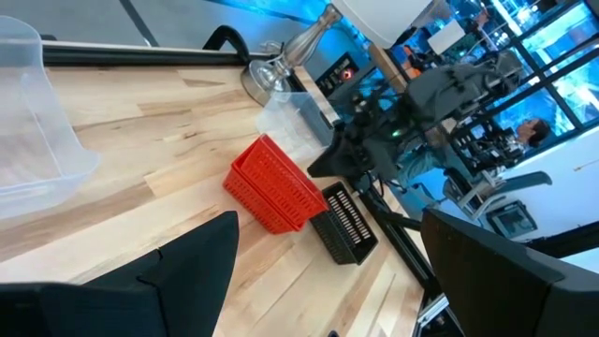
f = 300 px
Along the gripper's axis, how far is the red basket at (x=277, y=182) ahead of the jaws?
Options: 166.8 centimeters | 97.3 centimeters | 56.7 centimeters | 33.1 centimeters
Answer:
33.1 centimeters
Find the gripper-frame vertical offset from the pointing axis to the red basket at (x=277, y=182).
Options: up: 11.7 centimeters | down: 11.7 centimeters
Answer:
down: 11.7 centimeters
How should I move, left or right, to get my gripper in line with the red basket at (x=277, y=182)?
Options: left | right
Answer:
left
